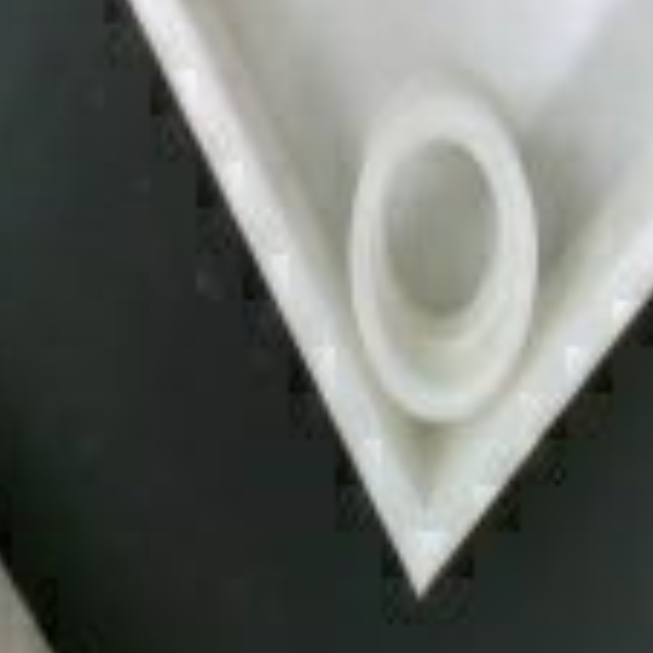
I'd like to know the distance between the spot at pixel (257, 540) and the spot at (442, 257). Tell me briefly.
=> Looks like 2.1 inches.
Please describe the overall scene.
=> A pale, off-white object with raised edges narrows to a sharp point towards the bottom of the view. A hollow, rounded feature sits inside it near the point. The background is dark and mostly plain, with a small pale shape at the lower left corner.
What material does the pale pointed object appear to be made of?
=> It appears to be made of plastic.
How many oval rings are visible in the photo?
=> One oval ring.
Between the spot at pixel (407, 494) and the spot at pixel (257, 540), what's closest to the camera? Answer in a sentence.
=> The spot at pixel (407, 494) sits closer.
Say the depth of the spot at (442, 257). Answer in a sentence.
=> It's about 7.0 inches away.
